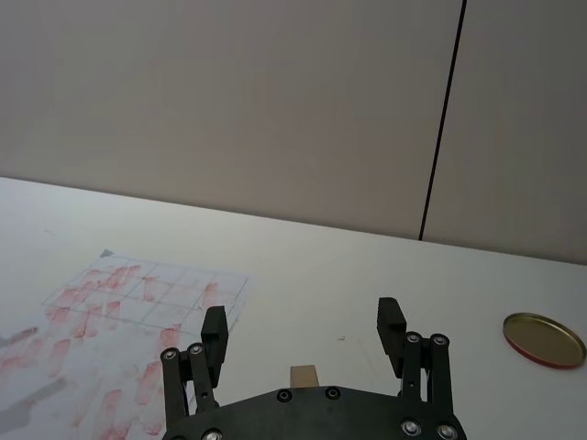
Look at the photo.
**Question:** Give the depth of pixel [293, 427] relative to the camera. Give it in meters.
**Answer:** The depth is 0.099 m.

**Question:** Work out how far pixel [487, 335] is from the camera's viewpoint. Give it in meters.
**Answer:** Roughly 0.349 m.

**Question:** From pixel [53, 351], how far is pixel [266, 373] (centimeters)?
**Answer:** It comes to 18.7 cm.

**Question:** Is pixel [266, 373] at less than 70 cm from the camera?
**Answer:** yes

